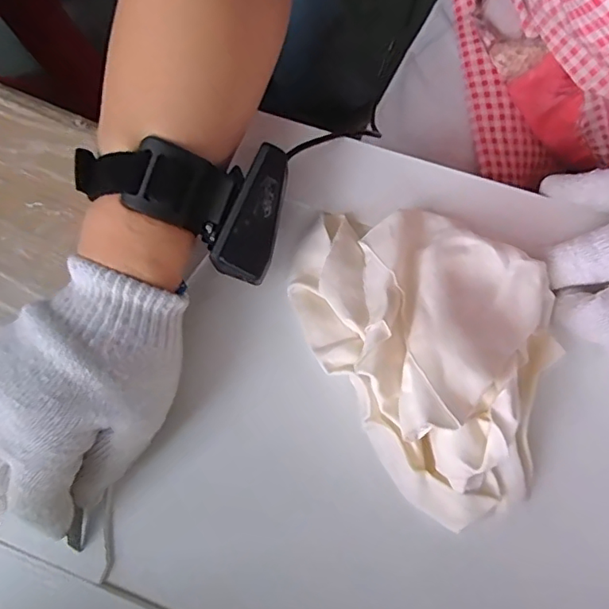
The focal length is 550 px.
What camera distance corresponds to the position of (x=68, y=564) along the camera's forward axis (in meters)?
0.302

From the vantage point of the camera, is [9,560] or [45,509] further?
[9,560]

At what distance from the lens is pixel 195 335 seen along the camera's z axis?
12.74 inches

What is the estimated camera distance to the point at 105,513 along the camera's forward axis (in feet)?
1.002

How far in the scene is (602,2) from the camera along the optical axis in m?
0.243

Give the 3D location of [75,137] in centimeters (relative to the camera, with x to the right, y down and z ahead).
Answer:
(-15.8, -11.5, 38.3)

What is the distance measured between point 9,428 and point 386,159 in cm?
24.6

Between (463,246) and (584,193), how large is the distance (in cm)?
8.1

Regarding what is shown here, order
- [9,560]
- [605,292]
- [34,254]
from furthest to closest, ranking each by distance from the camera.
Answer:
[34,254]
[9,560]
[605,292]

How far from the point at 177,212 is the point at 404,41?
88.9 centimetres

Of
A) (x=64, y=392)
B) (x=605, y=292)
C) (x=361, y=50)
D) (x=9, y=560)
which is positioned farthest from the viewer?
(x=361, y=50)

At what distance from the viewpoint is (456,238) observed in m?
0.296

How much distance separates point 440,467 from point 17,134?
35.1 centimetres

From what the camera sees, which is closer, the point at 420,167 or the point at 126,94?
the point at 126,94

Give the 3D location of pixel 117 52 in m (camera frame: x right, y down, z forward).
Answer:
(-0.090, -0.121, 0.265)

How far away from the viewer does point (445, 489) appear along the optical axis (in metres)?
0.272

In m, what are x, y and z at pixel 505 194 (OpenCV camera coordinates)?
(0.119, -0.065, 0.327)

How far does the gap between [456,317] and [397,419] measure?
57 mm

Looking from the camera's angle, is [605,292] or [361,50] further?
[361,50]

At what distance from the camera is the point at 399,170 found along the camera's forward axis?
332 mm

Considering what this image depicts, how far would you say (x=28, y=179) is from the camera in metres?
0.379

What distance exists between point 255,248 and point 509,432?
152 mm

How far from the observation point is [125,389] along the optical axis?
0.259 meters
